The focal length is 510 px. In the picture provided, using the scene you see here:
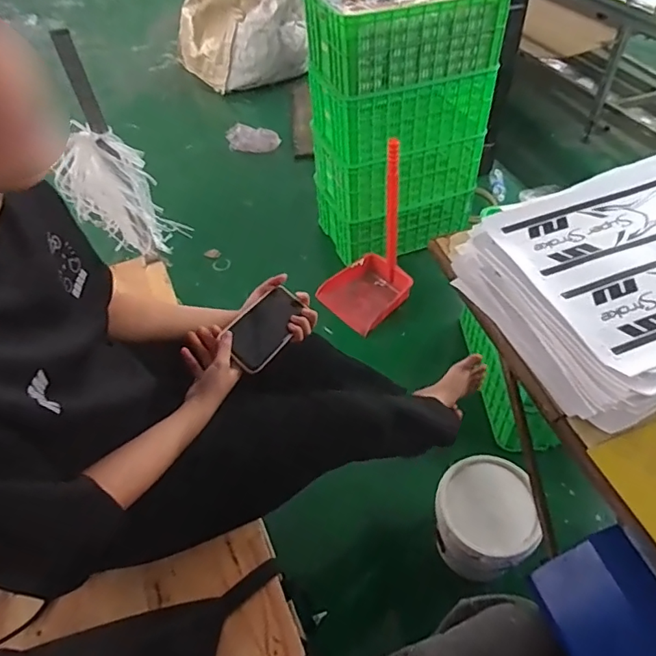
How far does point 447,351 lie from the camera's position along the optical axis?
188.3cm

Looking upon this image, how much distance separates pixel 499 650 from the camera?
1.872ft

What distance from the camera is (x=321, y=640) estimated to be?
1.95m

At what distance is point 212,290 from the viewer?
6.839 feet

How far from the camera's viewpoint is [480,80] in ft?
5.72

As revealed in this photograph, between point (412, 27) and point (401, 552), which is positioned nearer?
point (412, 27)

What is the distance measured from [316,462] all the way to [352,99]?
50.78 inches

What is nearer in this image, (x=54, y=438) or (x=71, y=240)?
(x=54, y=438)

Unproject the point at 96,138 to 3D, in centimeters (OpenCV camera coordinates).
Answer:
(-40.7, -33.7, 90.2)

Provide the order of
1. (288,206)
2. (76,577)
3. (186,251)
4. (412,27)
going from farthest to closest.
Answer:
(288,206), (186,251), (412,27), (76,577)

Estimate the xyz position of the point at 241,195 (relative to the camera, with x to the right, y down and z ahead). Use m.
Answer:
(-0.426, -0.666, 2.547)

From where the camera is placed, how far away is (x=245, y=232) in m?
2.33

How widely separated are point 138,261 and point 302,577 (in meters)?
1.57

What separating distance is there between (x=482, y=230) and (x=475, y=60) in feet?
4.60

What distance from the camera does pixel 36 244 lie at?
0.55 meters

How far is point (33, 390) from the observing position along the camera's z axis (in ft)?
1.56

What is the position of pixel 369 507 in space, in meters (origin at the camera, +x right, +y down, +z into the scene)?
(0.177, 0.737, 2.107)

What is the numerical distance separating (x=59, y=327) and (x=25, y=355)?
73mm

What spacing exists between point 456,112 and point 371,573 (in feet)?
5.78

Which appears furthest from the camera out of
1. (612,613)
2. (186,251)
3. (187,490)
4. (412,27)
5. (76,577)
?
(186,251)

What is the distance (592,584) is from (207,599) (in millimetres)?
454

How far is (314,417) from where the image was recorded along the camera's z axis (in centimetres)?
77.1

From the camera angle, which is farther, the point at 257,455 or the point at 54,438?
the point at 257,455
